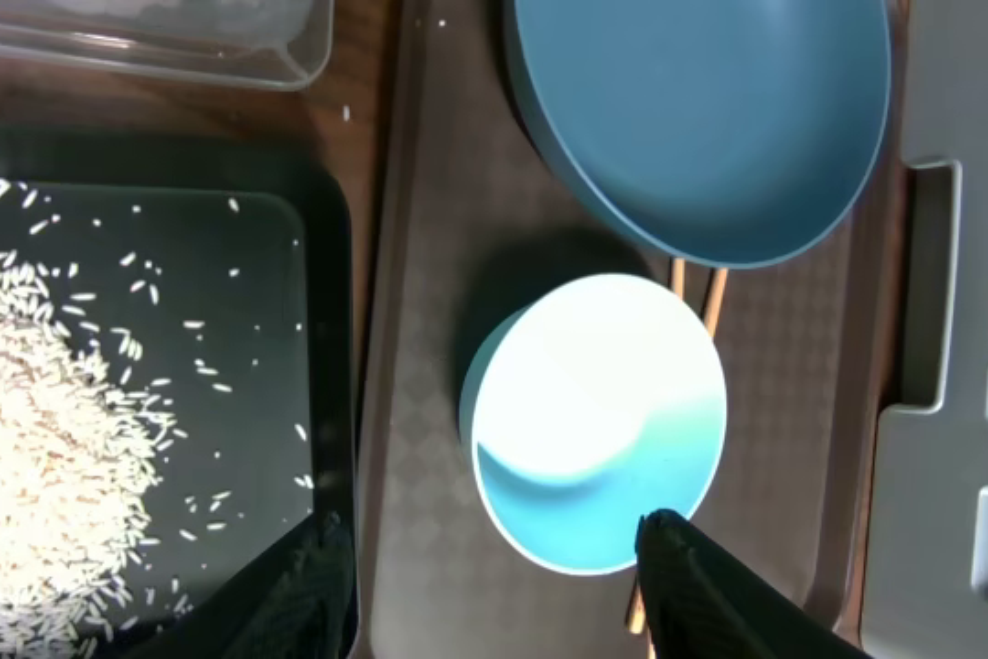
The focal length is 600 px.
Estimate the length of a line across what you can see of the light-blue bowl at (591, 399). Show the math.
Physical size ≈ 11.6 cm
Opposite edges: (481, 493), (716, 355)
Size in the image = √((716 − 481)² + (493 − 355)²) = 273 px
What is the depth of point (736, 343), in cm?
32.3
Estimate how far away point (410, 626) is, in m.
0.256
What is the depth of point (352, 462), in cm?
22.6
